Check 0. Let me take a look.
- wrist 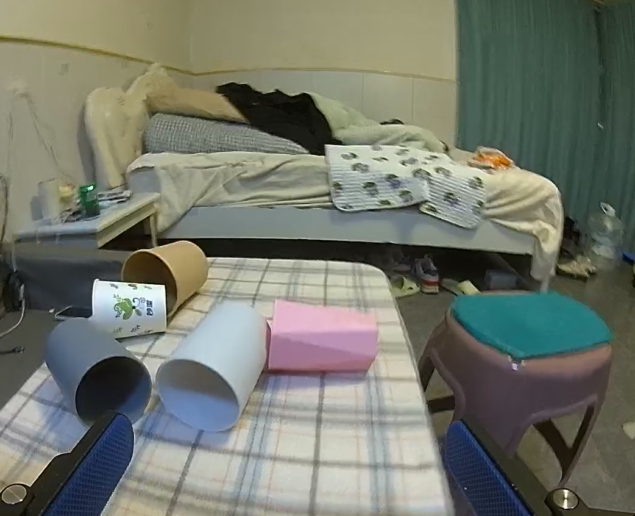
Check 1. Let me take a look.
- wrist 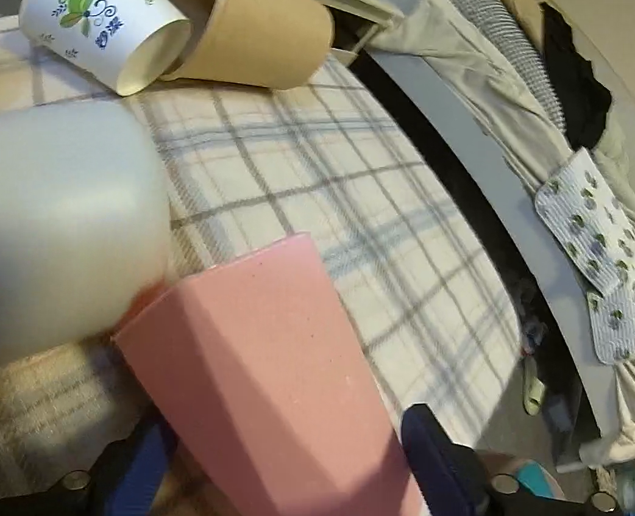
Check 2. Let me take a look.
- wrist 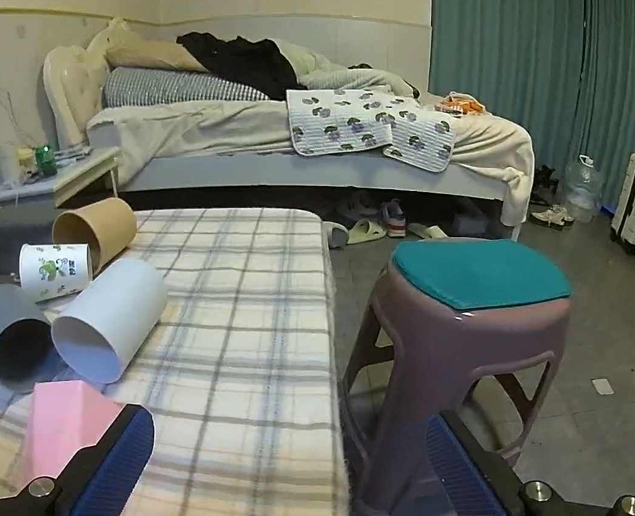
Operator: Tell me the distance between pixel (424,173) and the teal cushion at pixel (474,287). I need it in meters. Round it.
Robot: 1.1 m
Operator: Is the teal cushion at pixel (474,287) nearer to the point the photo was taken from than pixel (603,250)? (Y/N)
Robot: Y
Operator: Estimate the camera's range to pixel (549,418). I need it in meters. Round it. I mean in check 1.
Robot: 1.3 m
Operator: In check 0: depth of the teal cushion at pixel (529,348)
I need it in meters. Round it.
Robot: 0.5 m
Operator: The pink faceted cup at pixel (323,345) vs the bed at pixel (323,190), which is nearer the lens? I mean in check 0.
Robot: the pink faceted cup
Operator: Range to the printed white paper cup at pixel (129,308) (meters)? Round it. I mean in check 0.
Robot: 0.4 m
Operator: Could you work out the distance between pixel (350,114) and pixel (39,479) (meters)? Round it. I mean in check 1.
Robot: 0.3 m
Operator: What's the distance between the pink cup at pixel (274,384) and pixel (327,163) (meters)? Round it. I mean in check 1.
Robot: 0.2 m
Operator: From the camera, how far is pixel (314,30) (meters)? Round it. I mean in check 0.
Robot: 2.6 m
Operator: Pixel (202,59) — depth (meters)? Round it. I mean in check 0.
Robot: 2.6 m
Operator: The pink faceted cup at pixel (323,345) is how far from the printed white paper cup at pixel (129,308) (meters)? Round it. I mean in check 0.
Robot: 0.2 m
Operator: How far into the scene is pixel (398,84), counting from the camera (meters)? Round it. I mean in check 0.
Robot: 2.7 m
